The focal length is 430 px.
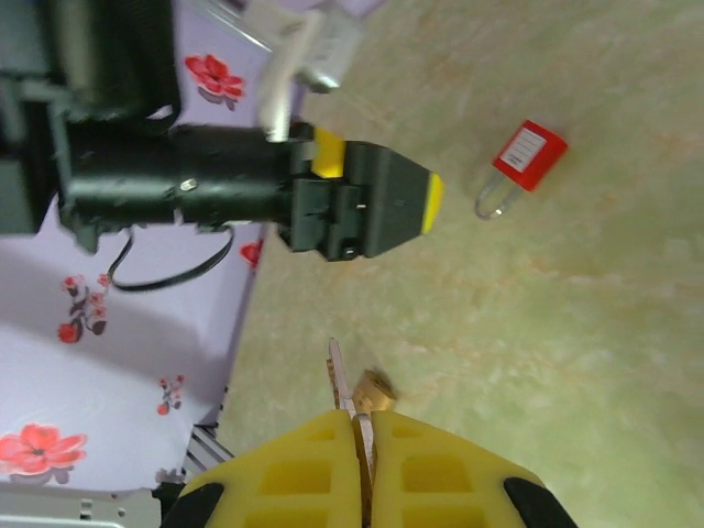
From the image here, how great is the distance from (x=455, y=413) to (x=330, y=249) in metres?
0.19

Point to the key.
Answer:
(340,380)

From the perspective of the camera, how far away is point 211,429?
0.72 m

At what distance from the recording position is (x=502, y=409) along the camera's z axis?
1.028ft

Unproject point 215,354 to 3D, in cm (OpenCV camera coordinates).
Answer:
(-25.3, 16.3, 77.4)

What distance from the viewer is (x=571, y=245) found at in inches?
12.16

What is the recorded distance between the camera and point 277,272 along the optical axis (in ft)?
2.19

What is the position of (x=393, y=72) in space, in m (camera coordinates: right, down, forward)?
(0.051, -0.259, 0.574)

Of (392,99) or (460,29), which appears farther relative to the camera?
(392,99)

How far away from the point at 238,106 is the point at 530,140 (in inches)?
24.92

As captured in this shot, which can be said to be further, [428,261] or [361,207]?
[428,261]

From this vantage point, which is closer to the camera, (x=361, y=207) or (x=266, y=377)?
(x=361, y=207)

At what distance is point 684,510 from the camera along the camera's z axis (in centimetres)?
22.0

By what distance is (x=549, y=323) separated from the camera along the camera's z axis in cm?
30.5

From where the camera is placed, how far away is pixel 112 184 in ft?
0.66

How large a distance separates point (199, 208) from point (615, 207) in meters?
0.27

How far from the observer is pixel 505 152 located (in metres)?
0.36

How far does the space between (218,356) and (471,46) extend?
2.086ft
